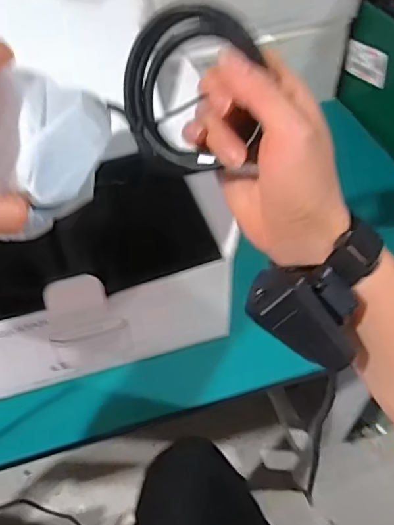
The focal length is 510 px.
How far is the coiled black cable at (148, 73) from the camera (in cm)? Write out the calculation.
Opposite edges: (188, 0), (188, 173)
Physical size: about 10.1 cm
Apparent size = 173 - 0 = 173 px
Depth = focal length * physical size / apparent size = 510 * 10.1 / 173 = 29.8 cm
